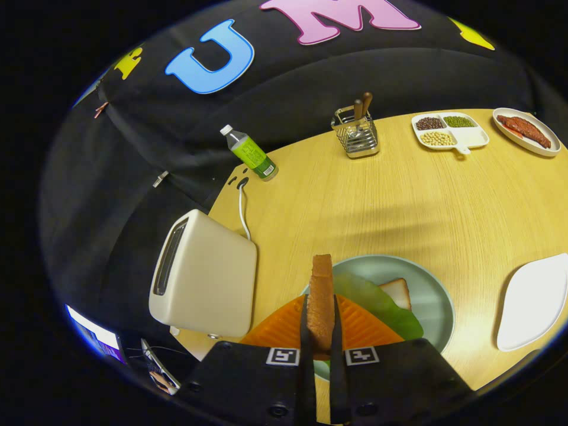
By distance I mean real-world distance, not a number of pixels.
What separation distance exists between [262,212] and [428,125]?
0.453 m

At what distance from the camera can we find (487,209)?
0.515 ft

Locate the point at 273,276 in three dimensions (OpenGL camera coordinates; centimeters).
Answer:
(-2.2, -12.4, -32.2)

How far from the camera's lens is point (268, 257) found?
1.169ft

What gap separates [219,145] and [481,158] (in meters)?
0.865

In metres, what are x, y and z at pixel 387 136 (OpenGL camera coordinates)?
(0.236, 0.214, -0.382)

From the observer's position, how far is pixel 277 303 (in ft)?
0.920

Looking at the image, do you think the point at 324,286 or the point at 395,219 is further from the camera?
the point at 395,219

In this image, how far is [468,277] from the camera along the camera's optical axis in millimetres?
136

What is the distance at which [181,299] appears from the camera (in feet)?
0.686

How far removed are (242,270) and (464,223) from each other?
353mm

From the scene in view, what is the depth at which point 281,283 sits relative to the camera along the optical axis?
302mm

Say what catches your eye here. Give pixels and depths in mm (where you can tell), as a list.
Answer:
- pale green plate (433, 284): 152 mm
- round wooden table (412, 195): 255 mm
- leafy greens (380, 302)
- cream toaster (205, 278): 250 mm
- white tray (533, 302)
- green bottle (249, 154): 491 mm

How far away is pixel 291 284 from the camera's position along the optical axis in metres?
0.288

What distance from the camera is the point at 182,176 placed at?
0.901 meters

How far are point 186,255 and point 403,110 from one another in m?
0.652

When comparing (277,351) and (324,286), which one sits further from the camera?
(324,286)

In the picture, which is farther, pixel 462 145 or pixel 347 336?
pixel 462 145
